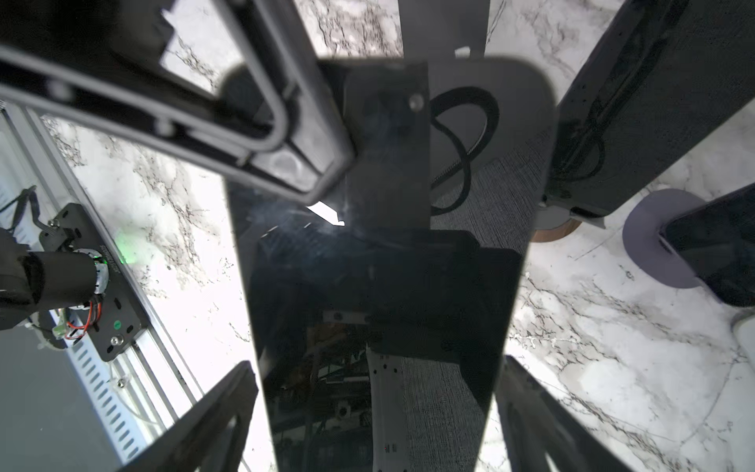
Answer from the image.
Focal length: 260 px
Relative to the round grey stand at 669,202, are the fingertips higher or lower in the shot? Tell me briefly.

The fingertips are lower in the shot.

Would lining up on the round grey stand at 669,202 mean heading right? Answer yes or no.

yes

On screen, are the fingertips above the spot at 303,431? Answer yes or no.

Yes.

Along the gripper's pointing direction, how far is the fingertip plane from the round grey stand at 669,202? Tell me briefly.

The round grey stand at 669,202: 6.6 inches.

